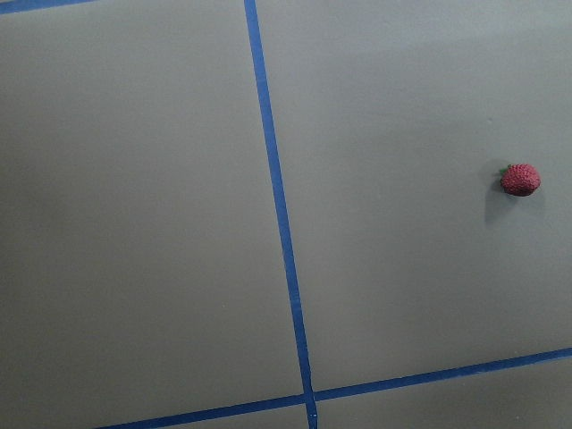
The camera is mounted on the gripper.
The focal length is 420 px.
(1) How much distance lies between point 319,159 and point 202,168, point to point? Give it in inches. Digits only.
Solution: 4.2
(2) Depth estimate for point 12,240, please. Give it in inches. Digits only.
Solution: 14.8
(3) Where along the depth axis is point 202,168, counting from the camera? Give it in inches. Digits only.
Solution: 14.9
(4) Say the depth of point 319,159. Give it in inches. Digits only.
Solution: 15.1
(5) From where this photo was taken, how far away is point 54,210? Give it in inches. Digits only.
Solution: 14.8
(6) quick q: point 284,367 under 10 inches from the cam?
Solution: No
